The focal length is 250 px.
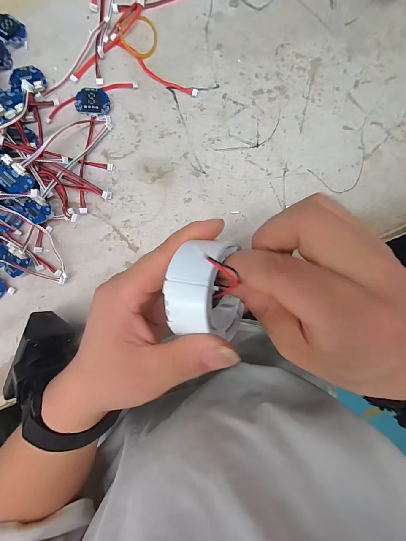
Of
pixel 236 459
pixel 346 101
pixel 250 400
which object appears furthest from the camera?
pixel 346 101

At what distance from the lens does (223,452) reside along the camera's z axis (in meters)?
0.165

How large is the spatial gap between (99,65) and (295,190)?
203mm

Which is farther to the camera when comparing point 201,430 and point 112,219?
point 112,219

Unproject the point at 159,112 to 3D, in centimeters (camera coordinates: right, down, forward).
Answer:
(-3.9, -14.1, 22.4)

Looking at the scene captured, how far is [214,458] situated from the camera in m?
0.161

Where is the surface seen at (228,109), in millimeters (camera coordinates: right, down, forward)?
(23, -145, 227)

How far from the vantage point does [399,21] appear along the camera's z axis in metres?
0.227

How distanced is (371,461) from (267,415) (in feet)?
0.217

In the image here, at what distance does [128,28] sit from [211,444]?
1.096 ft

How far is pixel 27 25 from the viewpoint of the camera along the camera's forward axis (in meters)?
0.214

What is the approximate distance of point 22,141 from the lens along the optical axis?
0.696ft

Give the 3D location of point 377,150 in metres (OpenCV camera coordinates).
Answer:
(0.160, -0.110, 0.231)

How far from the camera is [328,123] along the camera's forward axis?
9.06 inches

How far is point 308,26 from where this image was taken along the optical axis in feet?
0.742

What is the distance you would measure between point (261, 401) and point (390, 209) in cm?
21.1

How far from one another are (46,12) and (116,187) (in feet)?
0.511

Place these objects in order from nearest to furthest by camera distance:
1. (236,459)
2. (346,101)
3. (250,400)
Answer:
(236,459) → (250,400) → (346,101)

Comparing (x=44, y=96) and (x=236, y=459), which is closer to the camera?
(x=236, y=459)

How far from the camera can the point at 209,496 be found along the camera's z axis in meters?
0.146

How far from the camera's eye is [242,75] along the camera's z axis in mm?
226

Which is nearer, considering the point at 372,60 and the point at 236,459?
the point at 236,459

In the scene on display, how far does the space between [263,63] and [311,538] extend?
0.341 metres
